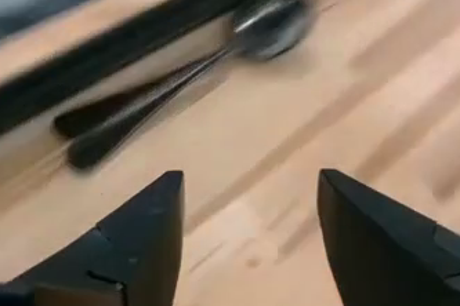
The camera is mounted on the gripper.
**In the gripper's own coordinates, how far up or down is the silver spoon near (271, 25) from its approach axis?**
Up: 1.2 centimetres.

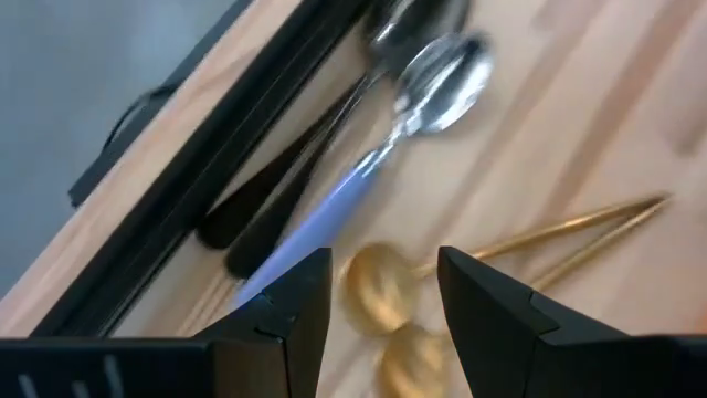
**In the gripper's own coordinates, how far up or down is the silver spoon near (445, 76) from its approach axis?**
Up: 5.3 centimetres.

